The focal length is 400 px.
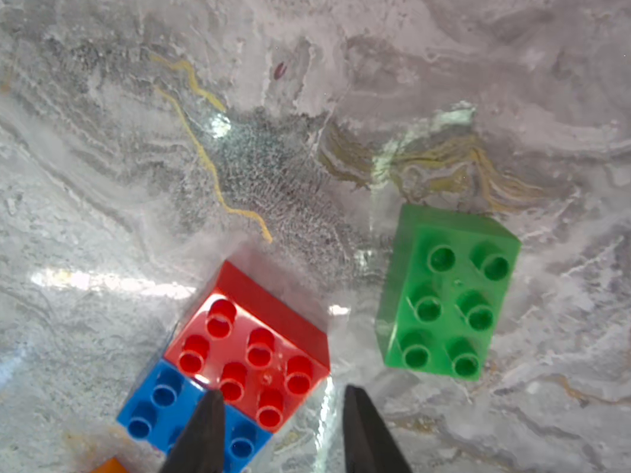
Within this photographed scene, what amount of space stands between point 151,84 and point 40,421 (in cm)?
14.2

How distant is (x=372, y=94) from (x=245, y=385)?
0.324ft

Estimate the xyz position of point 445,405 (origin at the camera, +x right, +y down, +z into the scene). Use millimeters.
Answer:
(50, 61, 172)

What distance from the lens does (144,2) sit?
0.113 m

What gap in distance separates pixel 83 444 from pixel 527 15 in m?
0.225

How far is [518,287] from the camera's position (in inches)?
6.11

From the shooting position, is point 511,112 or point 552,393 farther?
point 552,393

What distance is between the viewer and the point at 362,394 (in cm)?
10.1

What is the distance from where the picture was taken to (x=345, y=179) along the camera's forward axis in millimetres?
137

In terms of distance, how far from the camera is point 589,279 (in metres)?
0.155

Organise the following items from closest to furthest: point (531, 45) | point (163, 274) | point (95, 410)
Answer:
point (531, 45), point (163, 274), point (95, 410)

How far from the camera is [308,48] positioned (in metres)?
0.121

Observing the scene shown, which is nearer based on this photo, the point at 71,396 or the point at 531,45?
the point at 531,45

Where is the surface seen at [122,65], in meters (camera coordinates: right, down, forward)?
(-0.063, -0.052, 0.119)

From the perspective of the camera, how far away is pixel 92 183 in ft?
0.436

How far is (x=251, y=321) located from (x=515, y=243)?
0.085 metres

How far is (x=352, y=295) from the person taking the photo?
0.500 ft

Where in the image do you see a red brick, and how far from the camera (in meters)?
(252, 341), 0.132 meters

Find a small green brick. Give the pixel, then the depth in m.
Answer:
[446,295], 0.132 m

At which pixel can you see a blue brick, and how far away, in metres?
(154, 406), 0.142 metres
